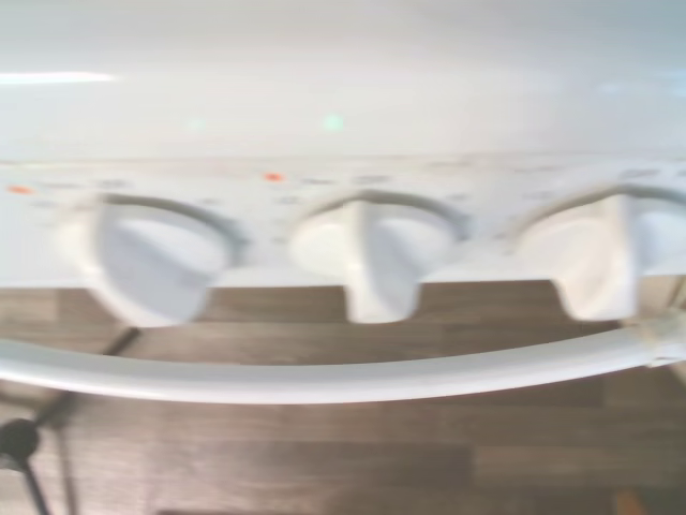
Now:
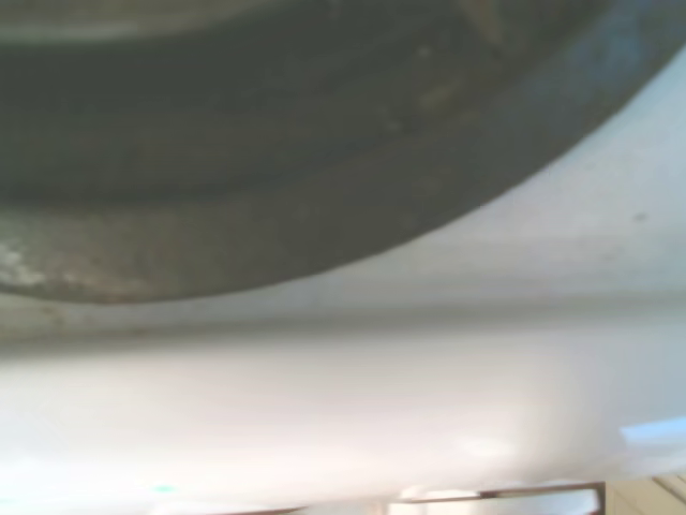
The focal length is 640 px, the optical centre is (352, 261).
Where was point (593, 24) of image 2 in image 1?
out of view
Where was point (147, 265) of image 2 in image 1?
out of view
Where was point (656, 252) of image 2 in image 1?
out of view
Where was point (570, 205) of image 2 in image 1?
out of view
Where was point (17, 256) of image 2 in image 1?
out of view
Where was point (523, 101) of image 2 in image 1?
out of view
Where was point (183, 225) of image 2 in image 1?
out of view
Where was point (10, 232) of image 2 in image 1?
out of view
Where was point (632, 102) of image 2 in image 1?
out of view
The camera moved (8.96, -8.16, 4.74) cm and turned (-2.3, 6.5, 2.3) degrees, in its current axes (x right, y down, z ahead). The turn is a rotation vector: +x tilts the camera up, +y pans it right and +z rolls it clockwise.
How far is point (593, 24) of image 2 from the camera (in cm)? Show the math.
Match in image 1: out of view, so can't triangulate
Estimated depth: about 9.8 cm
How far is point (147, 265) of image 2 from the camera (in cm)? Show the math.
Match in image 1: out of view, so can't triangulate
Estimated depth: about 9.3 cm
